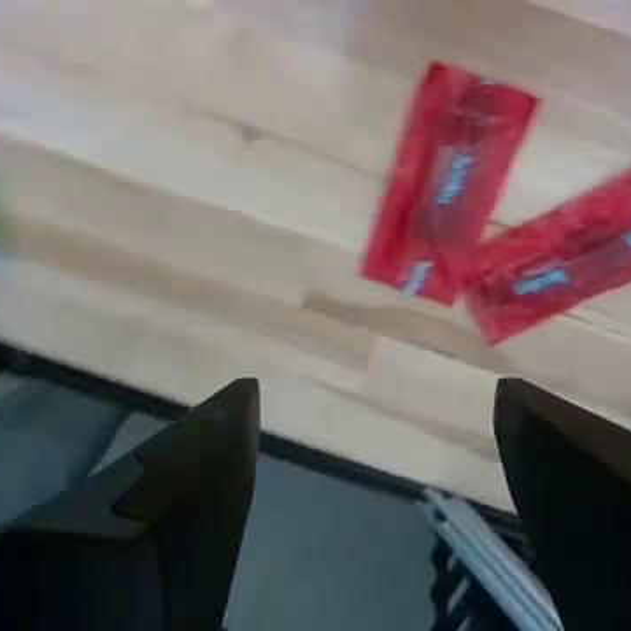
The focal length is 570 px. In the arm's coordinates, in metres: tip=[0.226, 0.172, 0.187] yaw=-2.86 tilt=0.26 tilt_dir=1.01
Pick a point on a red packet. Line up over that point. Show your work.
Red packet: at (470, 113)
Where the gripper would land: (439, 147)
Error right in the image ≈ 0.012 m
Error up in the image ≈ 0.017 m
Image right, in the arm's axes = (cos(yaw), sin(yaw)) = (cos(-2.86), sin(-2.86)) = (-0.961, -0.278)
Image up, in the arm's axes = (-sin(yaw), cos(yaw)) = (0.278, -0.961)
Move = error right × image right + error up × image up = 0.012 × (-0.961, -0.278) + 0.017 × (0.278, -0.961) = (-0.007, -0.020) m
New position = tip + move = (0.226, 0.172) + (-0.007, -0.020) = (0.219, 0.152) m
Distance to move = √((-0.007)² + (-0.020)²) = 0.021 m
Already lined up (within 0.02 m)? 0.021 ≥ 0.02, so no
